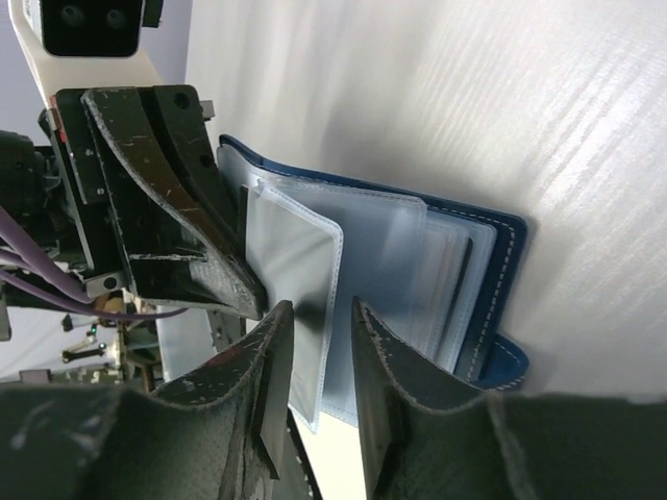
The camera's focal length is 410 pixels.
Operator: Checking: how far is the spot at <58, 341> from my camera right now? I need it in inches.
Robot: 118.7 in.
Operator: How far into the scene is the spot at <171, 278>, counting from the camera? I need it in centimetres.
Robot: 19.9 cm.
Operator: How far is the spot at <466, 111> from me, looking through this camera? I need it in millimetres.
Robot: 149 mm.
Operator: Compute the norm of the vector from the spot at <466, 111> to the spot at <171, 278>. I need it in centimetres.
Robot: 15.2 cm.
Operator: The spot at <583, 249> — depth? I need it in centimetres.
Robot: 11.4 cm.
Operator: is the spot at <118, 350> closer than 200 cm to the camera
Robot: No.
